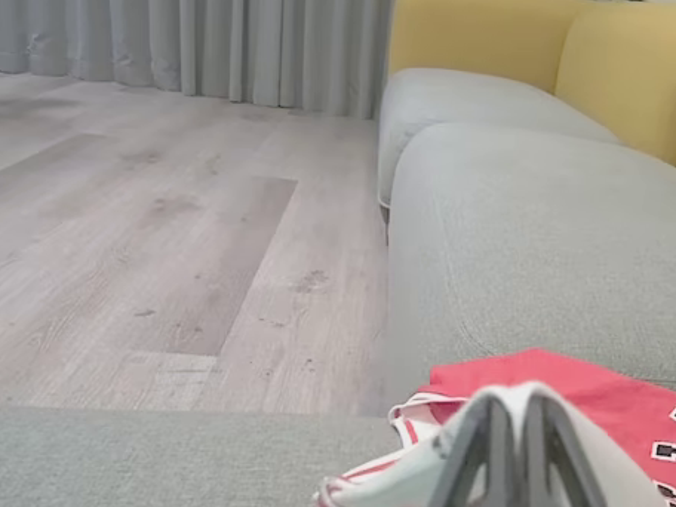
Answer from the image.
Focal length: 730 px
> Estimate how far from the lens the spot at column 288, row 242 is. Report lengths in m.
Its depth is about 1.79 m.
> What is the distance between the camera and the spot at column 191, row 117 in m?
The spot at column 191, row 117 sits about 3.14 m away.
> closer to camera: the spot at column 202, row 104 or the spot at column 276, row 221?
Should be the spot at column 276, row 221.
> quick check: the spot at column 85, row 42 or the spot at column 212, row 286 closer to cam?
The nearer one is the spot at column 212, row 286.
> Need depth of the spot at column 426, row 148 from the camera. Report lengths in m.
Roughly 1.31 m.
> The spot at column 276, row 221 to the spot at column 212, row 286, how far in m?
That's roughly 0.46 m.
